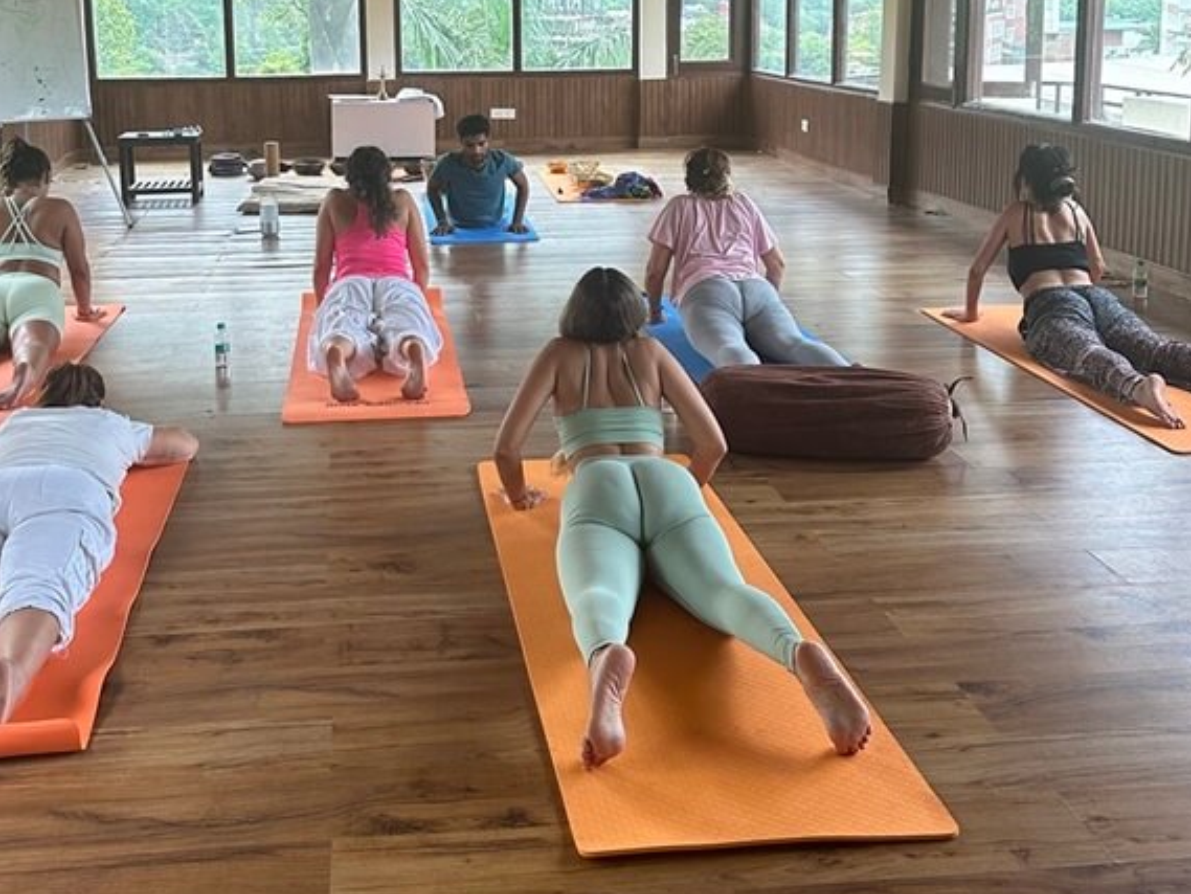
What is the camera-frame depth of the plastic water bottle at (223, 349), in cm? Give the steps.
Opposite edges: (222, 321), (222, 383)
Actual span parallel to the image plane: about 22.9 cm
Span in pixels = 383 - 321 = 62 px
Focal length: about 1540 px
Depth = focal length * actual span / span in pixels = 1540 * 22.9 / 62 = 568.8 cm
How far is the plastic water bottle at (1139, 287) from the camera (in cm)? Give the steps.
Opposite edges: (1139, 258), (1139, 311)
Actual span parallel to the image plane: about 23.7 cm
Span in pixels = 311 - 258 = 53 px
Depth = focal length * actual span / span in pixels = 1540 * 23.7 / 53 = 688.6 cm
